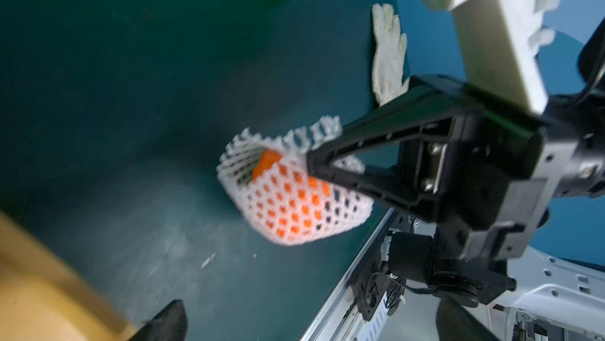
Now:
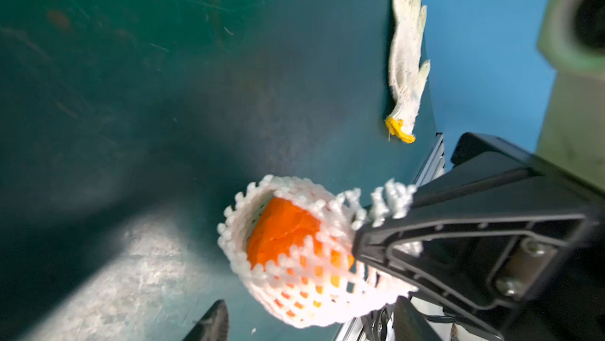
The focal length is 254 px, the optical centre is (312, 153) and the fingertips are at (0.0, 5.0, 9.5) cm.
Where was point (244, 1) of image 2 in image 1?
[255, 17]
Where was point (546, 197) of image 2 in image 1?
[434, 106]
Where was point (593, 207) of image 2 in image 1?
[465, 106]
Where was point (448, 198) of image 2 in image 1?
[368, 122]
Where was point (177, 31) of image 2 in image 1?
[210, 31]
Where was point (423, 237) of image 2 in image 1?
[352, 153]
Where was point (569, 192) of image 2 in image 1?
[451, 99]
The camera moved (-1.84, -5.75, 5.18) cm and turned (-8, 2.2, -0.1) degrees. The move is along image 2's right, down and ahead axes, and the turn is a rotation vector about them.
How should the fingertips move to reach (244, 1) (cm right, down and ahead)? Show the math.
Same point in image 1: (255, 17)
Lens distortion: small, but non-square pixels can throw off triangulation
Depth by eye ≈ 15.1 cm
Right of the camera ≈ -4.1 cm
Down from the camera ≈ -8.5 cm
Offset = (right, down, depth) - fingertips = (-4.1, -8.5, 15.1) - (0.0, 5.0, 9.5) = (-4.1, -13.5, 5.6) cm
Is that point where the fingertips would close? no
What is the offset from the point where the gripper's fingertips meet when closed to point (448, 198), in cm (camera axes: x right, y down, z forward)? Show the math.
Same point in image 1: (368, 122)
Lens distortion: small
Without the rotation = (368, 122) rotated by (8, -2.2, 0.1) degrees = (359, 86)
Parallax in y = 86 - 198 = -112 px
Pixels from centre = 86 - 153 = -67 px
Depth = (focal length × move down - pixels from centre × move ahead) / parallax = (254 × (-5.75) - (-67) × 5.18) / (-112) = (-1460.5 - (-347.06)) / (-112) = -1113.44 / (-112) = 9.9 cm
Right of the camera ≈ 5.3 cm
Down from the camera ≈ 1.6 cm
Offset = (right, down, depth) - fingertips = (5.3, 1.6, 9.9) - (0.0, 5.0, 9.5) = (5.3, -3.4, 0.4) cm
Is that point where the fingertips would close? no
